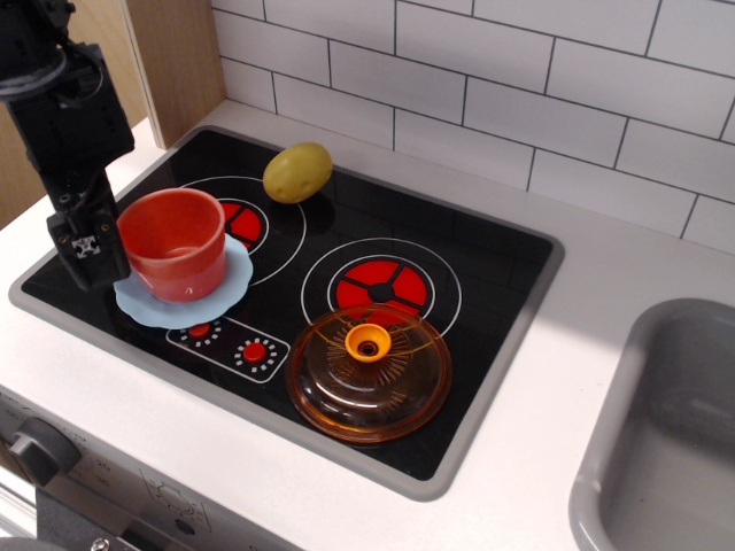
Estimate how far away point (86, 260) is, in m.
0.36
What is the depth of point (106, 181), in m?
0.40
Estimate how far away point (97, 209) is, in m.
0.34
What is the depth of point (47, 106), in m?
0.32
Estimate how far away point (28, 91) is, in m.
0.30
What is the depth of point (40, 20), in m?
0.30
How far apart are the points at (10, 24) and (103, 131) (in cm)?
6.1
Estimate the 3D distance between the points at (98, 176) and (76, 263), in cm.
7.1
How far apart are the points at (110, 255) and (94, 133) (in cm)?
6.3
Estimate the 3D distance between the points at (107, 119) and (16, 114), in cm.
3.9
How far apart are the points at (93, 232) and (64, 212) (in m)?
0.02
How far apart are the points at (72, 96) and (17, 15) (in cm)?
4.1
